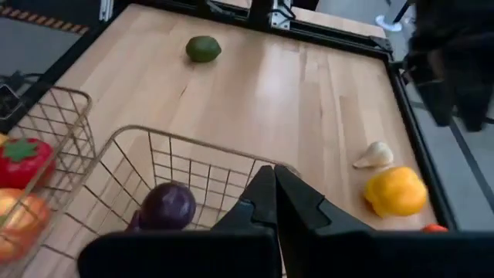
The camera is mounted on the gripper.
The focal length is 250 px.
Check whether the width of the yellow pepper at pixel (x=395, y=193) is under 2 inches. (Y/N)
N.
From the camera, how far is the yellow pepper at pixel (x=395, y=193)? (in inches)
It's 14.4 inches away.
